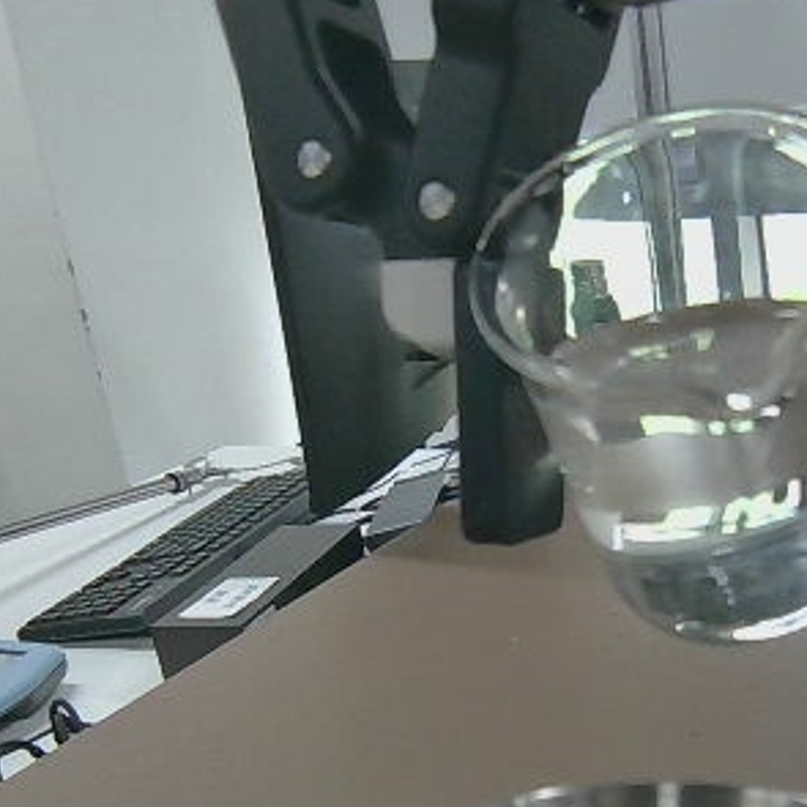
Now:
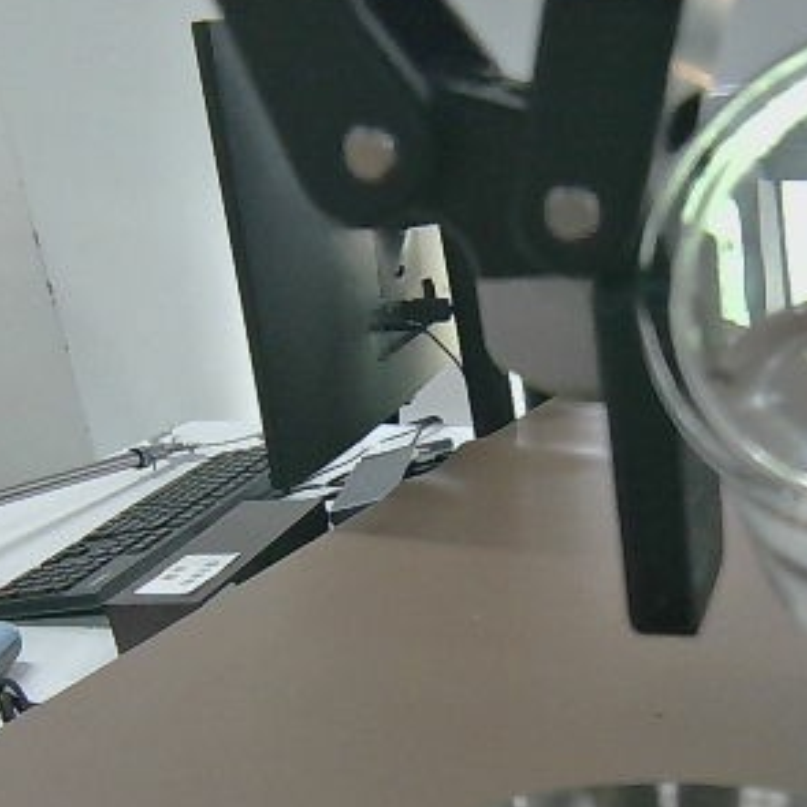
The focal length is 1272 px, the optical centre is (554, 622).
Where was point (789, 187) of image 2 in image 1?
moved
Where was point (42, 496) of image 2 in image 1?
[82, 521]
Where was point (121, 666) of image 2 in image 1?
[169, 686]
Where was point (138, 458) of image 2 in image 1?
[174, 482]
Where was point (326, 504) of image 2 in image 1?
[362, 528]
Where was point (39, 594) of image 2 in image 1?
[83, 617]
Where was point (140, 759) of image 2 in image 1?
[195, 777]
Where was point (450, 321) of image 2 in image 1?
hidden
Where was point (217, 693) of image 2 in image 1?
[266, 713]
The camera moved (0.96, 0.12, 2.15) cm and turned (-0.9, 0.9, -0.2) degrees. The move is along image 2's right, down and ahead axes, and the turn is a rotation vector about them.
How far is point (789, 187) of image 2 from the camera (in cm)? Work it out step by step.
In image 1: it moved, so can't triangulate
Depth by eye ≈ 13.0 cm
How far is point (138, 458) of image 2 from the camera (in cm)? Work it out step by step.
In image 1: (174, 482)
Lens distortion: small
Corrected for the turn = (174, 482) rotated by (0.9, -0.9, 0.2) degrees = (152, 460)
Disparity in x = 152 − 138 = 14 px
Pixels from centre = 152 − 554 = -402 px
Depth = (focal length × move right − pixels from centre × move ahead) ÷ disparity = (1272 × 0.96 − (-402) × 2.15) ÷ 14 = (1221.12 − (-864.3)) ÷ 14 = 2085.42 ÷ 14 = 149.0 cm
